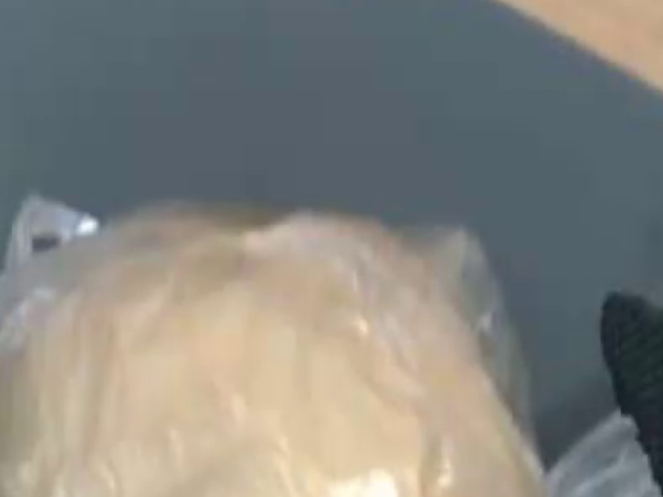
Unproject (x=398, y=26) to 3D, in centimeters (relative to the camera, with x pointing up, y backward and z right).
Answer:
(4.0, -20.5, 1.5)

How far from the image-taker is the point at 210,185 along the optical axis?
0.17 metres

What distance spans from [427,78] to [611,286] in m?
0.05

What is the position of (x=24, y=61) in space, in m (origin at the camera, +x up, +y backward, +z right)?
(0.031, -0.172, -0.066)

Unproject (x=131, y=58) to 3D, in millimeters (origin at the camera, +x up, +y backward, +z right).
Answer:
(32, -179, -45)

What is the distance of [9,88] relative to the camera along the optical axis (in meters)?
0.17

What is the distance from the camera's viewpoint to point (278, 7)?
0.653 ft

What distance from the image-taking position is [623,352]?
13.1 cm

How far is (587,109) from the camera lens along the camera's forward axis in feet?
0.67

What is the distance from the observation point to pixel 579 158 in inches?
7.65

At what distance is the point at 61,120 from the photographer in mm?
166

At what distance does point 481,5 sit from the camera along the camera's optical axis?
216mm

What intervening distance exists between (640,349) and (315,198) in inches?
2.67

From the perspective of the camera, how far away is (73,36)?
0.586ft
